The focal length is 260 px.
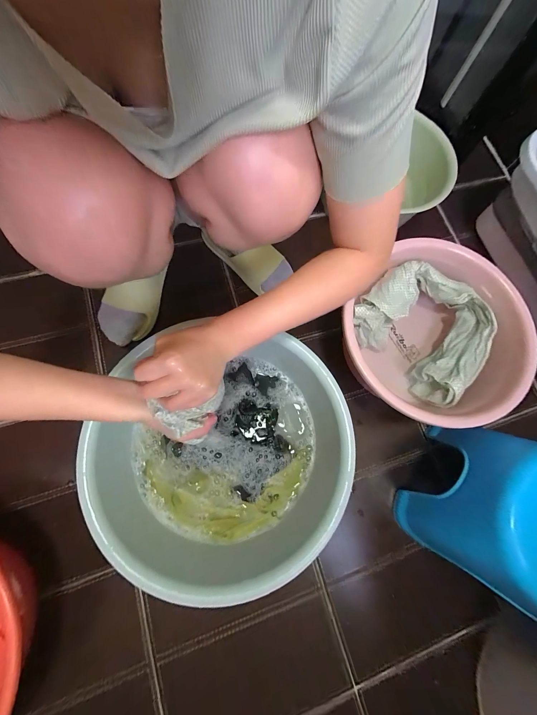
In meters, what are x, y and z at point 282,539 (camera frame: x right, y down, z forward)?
(0.026, 0.338, 0.484)

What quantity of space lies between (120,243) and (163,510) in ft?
1.352

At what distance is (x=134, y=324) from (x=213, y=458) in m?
0.312

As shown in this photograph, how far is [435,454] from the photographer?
523 millimetres

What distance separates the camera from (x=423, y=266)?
0.507m

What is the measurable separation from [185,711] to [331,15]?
853 mm

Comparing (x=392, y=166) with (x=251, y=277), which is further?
(x=251, y=277)

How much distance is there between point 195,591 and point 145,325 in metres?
0.448

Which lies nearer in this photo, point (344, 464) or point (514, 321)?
point (344, 464)

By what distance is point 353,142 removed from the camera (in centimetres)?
20.3

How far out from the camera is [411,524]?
1.607 feet

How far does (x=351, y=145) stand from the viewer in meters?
0.205

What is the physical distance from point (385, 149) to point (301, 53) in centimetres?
9.2

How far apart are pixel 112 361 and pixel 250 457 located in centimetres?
34.4

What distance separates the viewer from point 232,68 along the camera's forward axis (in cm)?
16.4

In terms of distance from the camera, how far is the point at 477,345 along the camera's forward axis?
0.495 meters

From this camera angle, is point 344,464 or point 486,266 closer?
point 344,464

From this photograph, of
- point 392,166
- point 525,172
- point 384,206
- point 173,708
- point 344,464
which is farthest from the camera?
point 525,172

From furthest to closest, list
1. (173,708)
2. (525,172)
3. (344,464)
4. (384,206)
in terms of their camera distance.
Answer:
(525,172)
(173,708)
(344,464)
(384,206)

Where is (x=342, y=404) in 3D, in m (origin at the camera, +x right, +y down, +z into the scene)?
(0.116, 0.073, 0.410)

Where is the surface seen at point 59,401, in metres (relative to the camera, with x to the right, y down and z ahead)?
(-0.227, 0.048, 0.285)

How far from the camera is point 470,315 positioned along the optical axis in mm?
511

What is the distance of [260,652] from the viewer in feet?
1.631
